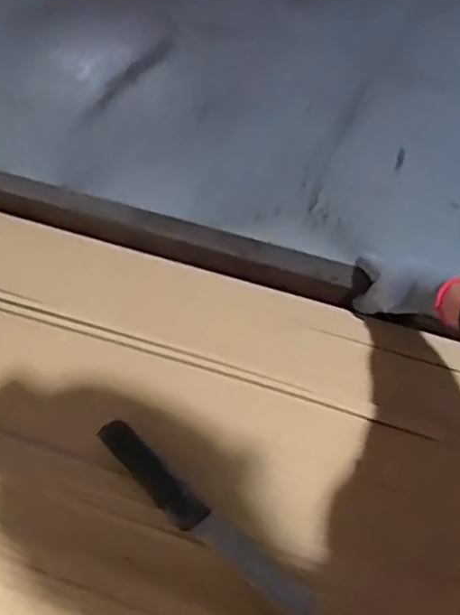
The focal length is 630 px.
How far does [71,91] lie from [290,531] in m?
0.902

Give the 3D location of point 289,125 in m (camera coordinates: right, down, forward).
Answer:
(0.112, -0.337, 1.181)

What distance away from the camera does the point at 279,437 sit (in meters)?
0.603

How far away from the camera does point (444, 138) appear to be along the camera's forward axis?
121.8 cm

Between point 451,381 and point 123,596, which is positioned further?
point 451,381

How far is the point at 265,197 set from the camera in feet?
3.847

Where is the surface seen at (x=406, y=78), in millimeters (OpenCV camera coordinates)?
(334, -433, 1196)

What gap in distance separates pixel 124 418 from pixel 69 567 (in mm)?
143

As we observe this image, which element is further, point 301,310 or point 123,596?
point 301,310

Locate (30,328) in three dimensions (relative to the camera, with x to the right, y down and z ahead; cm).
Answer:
(-21.0, 2.2, 67.1)

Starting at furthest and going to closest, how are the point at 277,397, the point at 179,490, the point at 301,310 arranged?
1. the point at 301,310
2. the point at 277,397
3. the point at 179,490

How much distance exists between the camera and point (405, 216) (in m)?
1.358

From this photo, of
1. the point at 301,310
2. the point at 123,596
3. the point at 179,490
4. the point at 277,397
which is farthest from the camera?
the point at 301,310

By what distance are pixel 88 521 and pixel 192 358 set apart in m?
0.192

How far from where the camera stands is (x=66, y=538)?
51.4 cm

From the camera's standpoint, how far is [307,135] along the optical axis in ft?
3.889

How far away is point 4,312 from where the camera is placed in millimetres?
691

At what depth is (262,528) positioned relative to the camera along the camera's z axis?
1.730ft

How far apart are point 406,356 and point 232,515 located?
0.265 m

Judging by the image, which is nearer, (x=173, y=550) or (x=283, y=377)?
(x=173, y=550)

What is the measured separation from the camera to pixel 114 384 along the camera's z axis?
62.2 cm

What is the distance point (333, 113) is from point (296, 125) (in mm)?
71

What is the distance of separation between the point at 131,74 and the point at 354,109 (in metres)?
0.419
